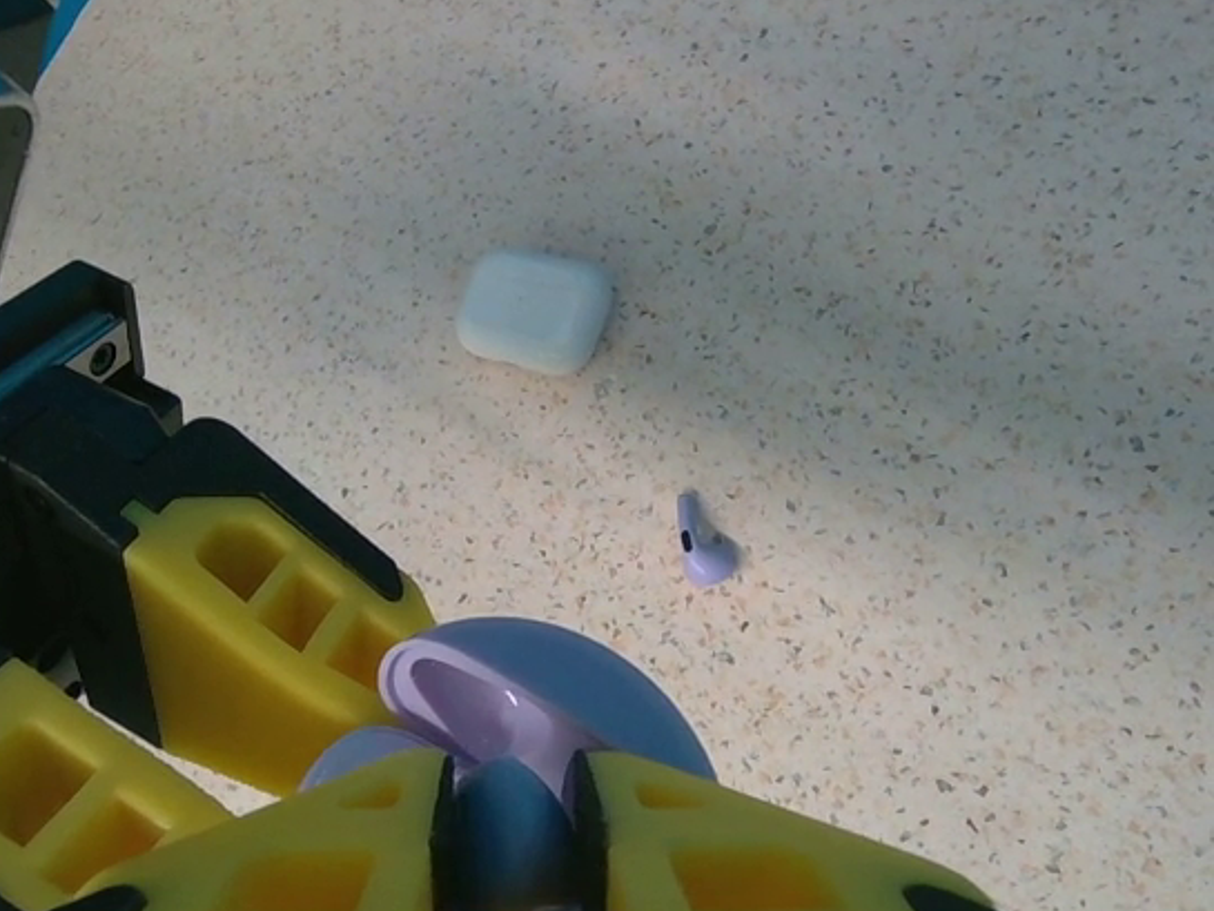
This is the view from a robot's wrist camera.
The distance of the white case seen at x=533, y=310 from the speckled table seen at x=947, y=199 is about 146 millimetres.
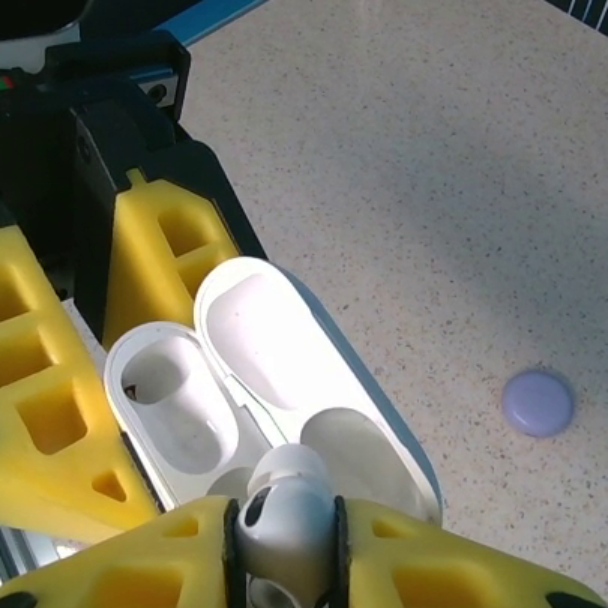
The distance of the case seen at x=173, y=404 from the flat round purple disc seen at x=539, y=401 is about 378 millimetres.
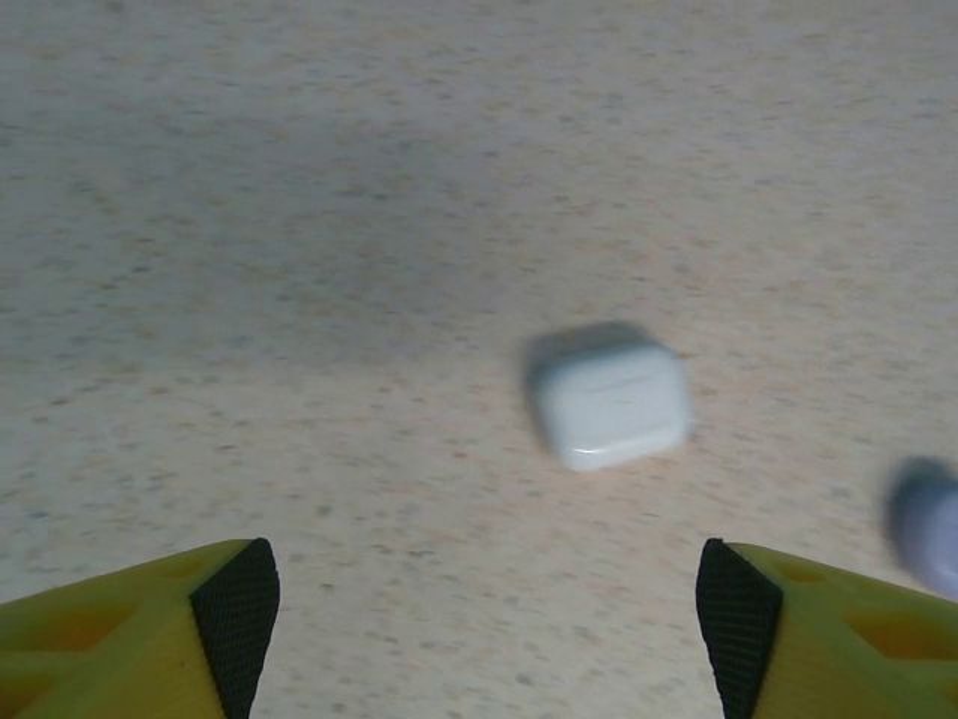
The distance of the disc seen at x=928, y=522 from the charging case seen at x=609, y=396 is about 148 millimetres.
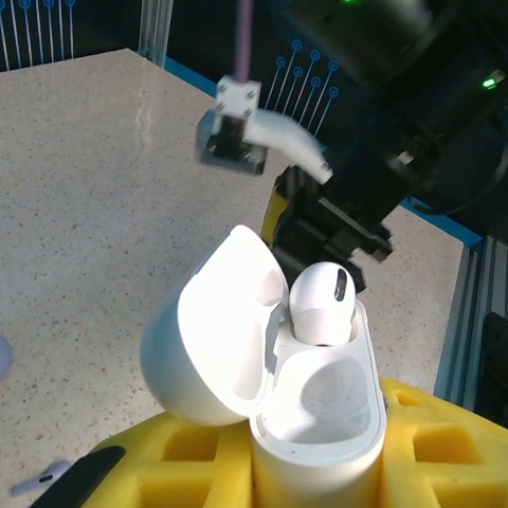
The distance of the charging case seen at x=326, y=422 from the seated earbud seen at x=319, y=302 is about 26 millimetres.
